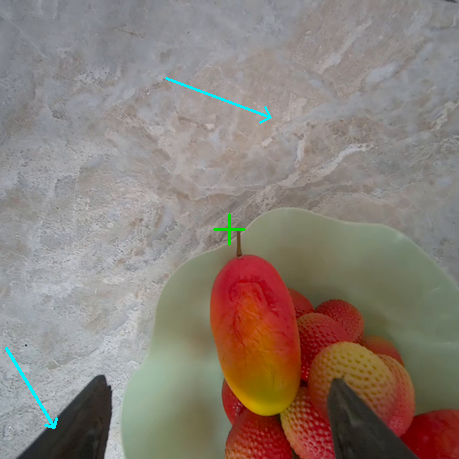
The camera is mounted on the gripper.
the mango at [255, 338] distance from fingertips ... 3.0 cm
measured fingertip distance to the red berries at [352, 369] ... 6.0 cm
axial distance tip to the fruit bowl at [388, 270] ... 8.2 cm
